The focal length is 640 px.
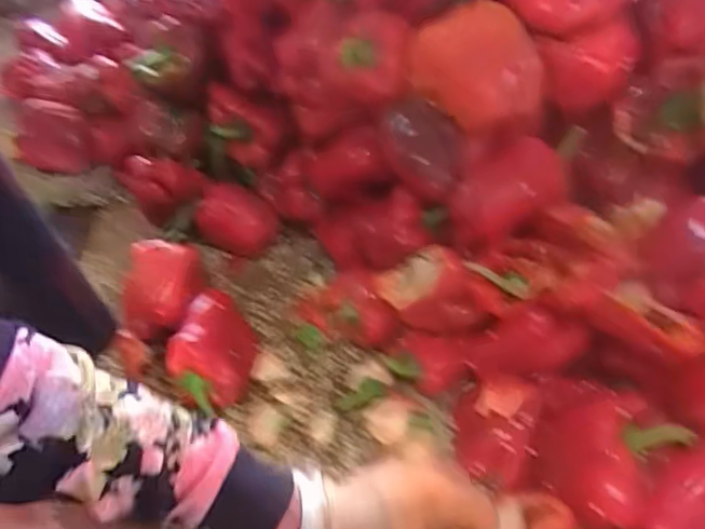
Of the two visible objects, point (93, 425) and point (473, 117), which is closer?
point (93, 425)

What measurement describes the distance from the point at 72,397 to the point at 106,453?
0.037 m

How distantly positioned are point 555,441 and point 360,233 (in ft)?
0.977

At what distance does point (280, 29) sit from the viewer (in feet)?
2.449

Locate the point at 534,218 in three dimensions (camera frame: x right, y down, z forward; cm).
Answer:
(16.7, -4.1, 58.5)

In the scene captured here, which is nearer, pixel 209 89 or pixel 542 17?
pixel 542 17

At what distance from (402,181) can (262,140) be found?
226 millimetres

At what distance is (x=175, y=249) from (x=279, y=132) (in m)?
0.196

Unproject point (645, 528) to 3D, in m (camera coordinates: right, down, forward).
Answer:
(0.226, 0.204, 0.470)

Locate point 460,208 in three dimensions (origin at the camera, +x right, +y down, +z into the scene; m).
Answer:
(0.105, -0.052, 0.624)

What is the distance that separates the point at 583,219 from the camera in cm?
59.7

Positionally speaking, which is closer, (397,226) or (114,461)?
(114,461)

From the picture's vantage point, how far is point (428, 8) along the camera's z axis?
0.733 metres

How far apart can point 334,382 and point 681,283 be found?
0.352 metres

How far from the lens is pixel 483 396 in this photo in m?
0.596

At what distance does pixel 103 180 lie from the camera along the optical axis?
0.940 meters

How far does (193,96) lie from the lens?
2.669ft

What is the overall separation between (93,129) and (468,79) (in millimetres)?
544

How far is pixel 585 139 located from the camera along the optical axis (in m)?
0.651

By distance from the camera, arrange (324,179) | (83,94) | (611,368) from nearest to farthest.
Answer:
(611,368), (324,179), (83,94)

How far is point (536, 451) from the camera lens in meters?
0.568

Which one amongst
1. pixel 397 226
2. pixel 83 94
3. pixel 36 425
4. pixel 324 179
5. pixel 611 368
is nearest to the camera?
pixel 36 425

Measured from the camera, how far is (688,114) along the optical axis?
23.89 inches
